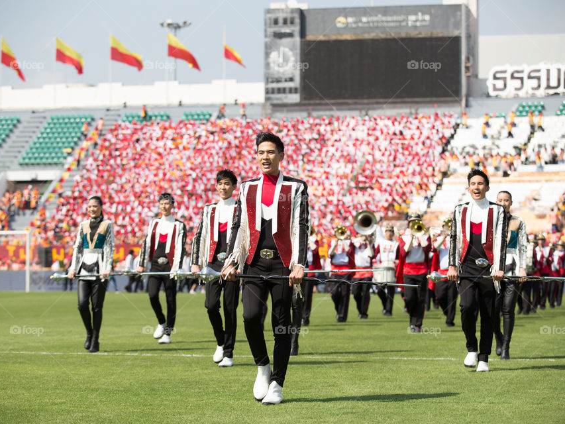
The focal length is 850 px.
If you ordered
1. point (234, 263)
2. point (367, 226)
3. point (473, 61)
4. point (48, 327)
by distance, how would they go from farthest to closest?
point (473, 61), point (367, 226), point (48, 327), point (234, 263)

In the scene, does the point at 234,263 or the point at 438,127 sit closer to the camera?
the point at 234,263

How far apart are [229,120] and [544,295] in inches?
1052

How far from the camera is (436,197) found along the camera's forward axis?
38.2 m

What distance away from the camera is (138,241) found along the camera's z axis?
3722cm

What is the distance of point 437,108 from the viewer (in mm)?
44410

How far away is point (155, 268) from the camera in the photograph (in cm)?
1313

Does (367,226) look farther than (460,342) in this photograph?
Yes

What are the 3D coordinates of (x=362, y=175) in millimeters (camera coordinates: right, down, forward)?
(3734, -1682, 39704)

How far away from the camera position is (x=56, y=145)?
1977 inches

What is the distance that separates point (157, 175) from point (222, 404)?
120 feet

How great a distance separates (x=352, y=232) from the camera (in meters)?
35.2

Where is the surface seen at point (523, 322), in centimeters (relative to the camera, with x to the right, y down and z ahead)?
(515, 235, 1821)

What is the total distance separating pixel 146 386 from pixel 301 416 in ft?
7.60

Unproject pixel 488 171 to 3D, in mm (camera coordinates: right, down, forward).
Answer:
(9506, -1880, 39354)

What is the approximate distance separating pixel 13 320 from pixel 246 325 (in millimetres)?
12901

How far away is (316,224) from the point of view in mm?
37038

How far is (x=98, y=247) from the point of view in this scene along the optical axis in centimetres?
1186

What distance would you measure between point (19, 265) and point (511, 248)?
2782cm

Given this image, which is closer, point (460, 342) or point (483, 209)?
point (483, 209)

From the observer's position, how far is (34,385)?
27.9ft

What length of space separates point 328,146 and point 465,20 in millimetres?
9652

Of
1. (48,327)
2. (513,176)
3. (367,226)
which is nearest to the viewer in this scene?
(48,327)
